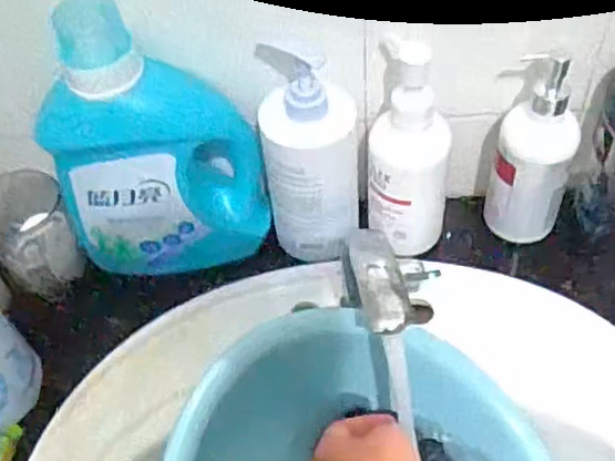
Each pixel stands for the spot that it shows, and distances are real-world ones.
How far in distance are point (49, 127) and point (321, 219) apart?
23.8 cm

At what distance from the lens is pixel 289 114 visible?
0.582m

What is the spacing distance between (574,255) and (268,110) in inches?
13.39

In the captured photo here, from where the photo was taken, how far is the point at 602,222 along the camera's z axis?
0.690m

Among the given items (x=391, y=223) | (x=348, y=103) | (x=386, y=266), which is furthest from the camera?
(x=391, y=223)

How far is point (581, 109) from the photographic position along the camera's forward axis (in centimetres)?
62.1

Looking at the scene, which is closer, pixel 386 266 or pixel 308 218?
pixel 386 266

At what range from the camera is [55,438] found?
0.579m

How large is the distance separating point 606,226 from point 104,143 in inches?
18.61

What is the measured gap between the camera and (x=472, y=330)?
64.2cm

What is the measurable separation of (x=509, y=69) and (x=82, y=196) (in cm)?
37.7

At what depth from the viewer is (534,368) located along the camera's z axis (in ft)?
2.041

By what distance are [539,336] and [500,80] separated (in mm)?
227

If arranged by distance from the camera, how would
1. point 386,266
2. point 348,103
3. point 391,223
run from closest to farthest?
point 386,266
point 348,103
point 391,223

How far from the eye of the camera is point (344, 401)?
0.615 m

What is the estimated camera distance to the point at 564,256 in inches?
27.74

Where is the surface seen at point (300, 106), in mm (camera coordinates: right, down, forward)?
(-5, -98, 571)

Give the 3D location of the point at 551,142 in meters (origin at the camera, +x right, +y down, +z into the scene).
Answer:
(0.209, -0.076, 0.611)

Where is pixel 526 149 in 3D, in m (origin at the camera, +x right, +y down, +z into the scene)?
(0.189, -0.070, 0.613)

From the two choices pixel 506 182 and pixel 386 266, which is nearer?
pixel 386 266

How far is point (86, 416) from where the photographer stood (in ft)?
1.928

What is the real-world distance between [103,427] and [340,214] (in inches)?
10.43

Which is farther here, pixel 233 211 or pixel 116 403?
pixel 233 211
